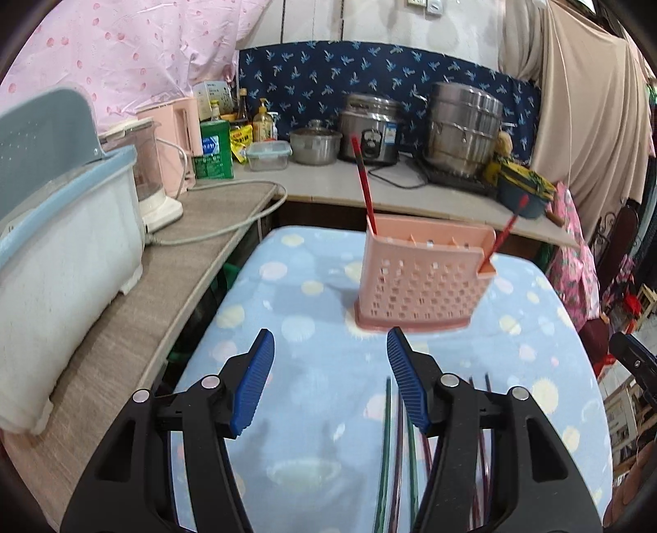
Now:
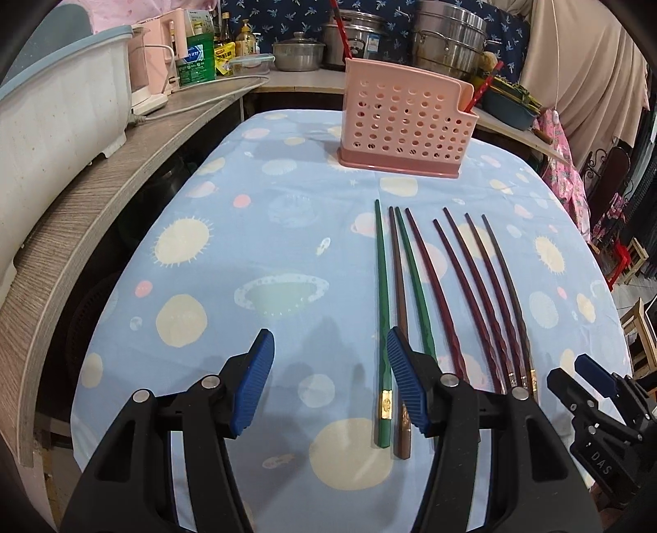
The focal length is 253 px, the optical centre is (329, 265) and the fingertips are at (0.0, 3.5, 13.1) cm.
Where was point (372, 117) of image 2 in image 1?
[390, 290]
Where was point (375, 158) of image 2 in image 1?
[391, 323]
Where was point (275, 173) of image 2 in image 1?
[294, 338]
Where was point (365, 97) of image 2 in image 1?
[384, 274]
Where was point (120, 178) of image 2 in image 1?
[145, 344]
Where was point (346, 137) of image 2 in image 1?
[364, 304]
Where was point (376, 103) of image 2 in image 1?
[395, 279]
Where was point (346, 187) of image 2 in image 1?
[361, 362]
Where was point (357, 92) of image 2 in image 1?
[377, 269]
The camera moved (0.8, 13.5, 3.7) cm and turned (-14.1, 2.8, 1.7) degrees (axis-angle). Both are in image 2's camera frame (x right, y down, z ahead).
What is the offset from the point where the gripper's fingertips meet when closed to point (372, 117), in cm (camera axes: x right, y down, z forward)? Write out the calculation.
In image 1: (390, 290)
Lens distortion: too large to triangulate
Estimated depth ≈ 26.7 cm
Right of the camera ≈ 5.2 cm
Down from the camera ≈ -18.0 cm
Offset = (right, down, depth) − fingertips = (5.2, -18.0, 26.7) − (0.0, 3.5, 13.1) = (5.2, -21.5, 13.6) cm
Between the fingers? no
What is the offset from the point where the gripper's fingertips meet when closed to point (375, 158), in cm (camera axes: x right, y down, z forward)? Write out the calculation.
In image 1: (391, 323)
Lens distortion: too large to triangulate
Estimated depth ≈ 31.1 cm
Right of the camera ≈ 6.1 cm
Down from the camera ≈ -14.4 cm
Offset = (right, down, depth) − fingertips = (6.1, -14.4, 31.1) − (0.0, 3.5, 13.1) = (6.1, -17.9, 18.0) cm
Between the fingers? no
